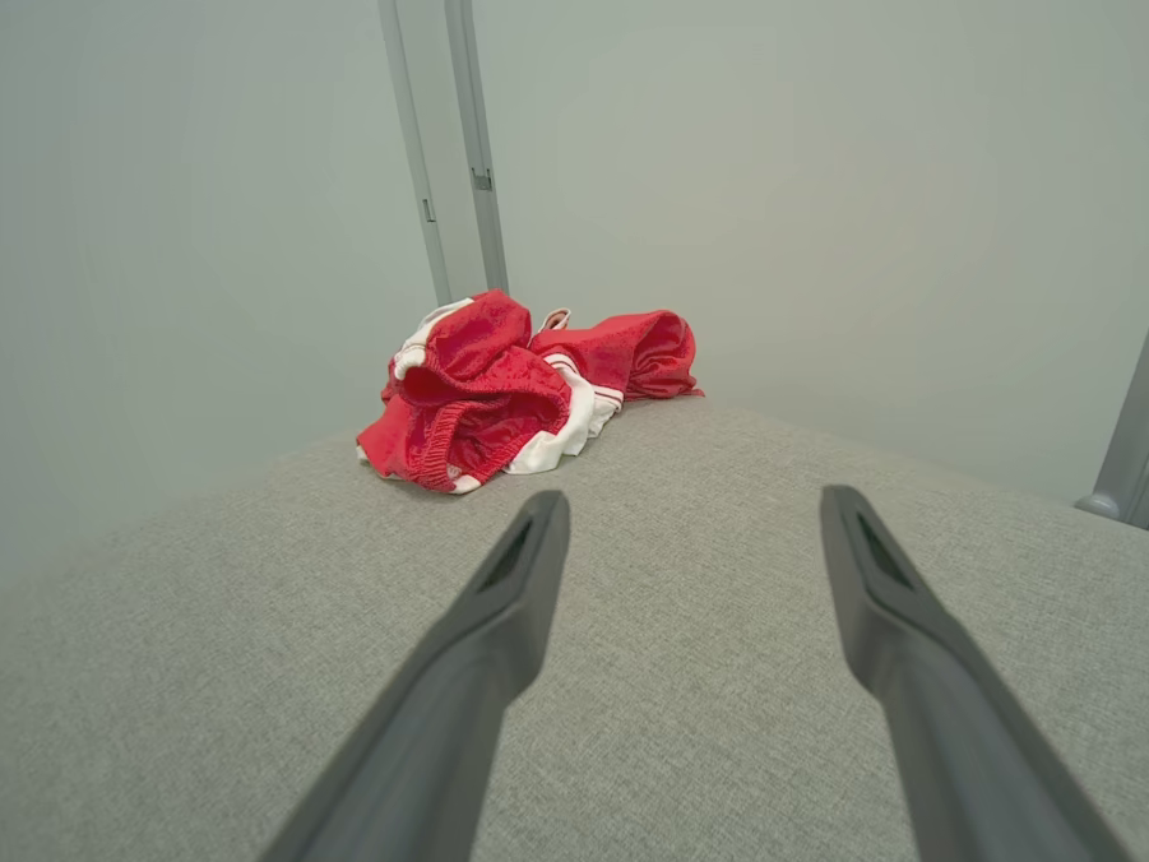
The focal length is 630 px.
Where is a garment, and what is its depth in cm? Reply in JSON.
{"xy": [503, 397], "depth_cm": 42.5}
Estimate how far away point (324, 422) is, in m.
0.998
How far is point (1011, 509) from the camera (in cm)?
37.3
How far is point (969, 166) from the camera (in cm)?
59.4
